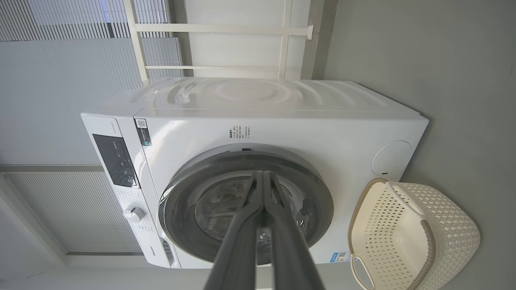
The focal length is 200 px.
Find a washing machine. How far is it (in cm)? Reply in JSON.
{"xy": [187, 132], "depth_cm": 41.6}
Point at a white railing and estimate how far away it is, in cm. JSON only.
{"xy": [284, 30], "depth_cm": 94.0}
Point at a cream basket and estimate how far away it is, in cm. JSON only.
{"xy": [414, 235], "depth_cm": 51.1}
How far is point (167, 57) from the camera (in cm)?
105.9
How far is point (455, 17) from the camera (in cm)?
38.2
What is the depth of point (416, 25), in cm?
48.3
